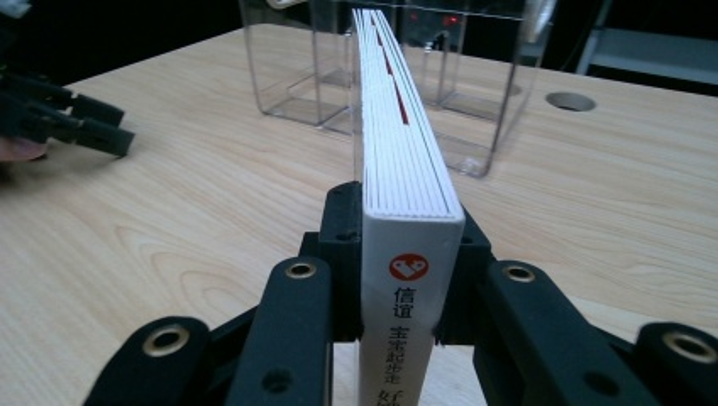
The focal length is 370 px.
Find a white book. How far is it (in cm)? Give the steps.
Position in the image: (412, 227)
Edge pixels: (365, 208), (462, 207)
Apparent size = sqrt((462 - 365)**2 + (208 - 207)**2) = 97 px
Physical size ~ 1.7 cm
Depth = focal length * physical size / apparent size = 370 * 1.7 / 97 = 6.5 cm
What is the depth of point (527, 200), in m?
0.266
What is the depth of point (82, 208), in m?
0.274
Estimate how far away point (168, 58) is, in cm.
53.6
